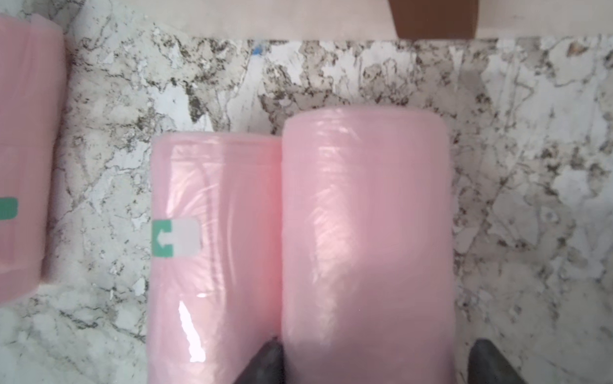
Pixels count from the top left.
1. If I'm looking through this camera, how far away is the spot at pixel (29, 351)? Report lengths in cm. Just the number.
22.7
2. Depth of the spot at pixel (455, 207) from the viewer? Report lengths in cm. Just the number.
10.8
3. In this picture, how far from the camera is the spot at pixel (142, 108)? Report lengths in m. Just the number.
0.181
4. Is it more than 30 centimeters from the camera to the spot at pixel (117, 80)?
nope
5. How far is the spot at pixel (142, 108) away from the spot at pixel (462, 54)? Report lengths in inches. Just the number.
6.0
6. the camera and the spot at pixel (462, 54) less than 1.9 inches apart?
nope
